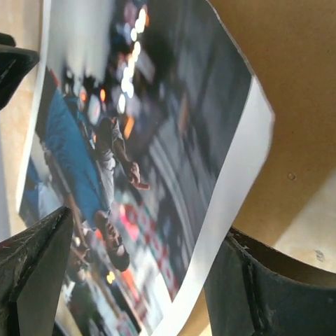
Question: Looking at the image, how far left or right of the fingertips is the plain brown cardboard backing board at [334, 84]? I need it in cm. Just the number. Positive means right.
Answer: +8.7

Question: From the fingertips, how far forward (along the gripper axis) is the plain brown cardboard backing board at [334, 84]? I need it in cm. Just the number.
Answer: 3.0

